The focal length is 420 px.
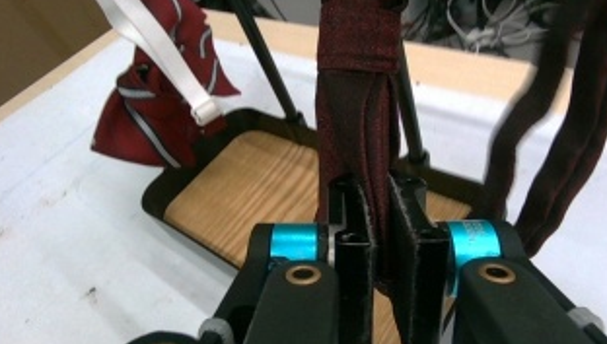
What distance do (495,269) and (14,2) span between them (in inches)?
76.34

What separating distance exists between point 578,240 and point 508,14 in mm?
1419

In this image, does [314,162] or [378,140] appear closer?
[378,140]

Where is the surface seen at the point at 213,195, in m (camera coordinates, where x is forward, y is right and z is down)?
(0.283, -0.059, 0.016)

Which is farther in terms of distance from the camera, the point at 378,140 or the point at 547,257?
the point at 547,257

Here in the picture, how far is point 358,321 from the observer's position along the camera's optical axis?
7.8 cm

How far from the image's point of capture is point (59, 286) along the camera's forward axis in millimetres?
283

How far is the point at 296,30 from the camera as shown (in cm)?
44.9

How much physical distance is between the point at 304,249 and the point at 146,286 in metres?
0.211

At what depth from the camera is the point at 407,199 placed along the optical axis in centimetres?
9.1

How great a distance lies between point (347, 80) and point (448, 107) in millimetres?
217

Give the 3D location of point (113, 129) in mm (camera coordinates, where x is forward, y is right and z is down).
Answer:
(231, -100, -22)

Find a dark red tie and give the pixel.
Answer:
(358, 105)

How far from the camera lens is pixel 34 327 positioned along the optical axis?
0.266 metres

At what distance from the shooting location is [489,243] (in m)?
0.078

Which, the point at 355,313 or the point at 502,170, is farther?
the point at 502,170

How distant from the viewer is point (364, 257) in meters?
0.077

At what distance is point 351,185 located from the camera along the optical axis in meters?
0.095
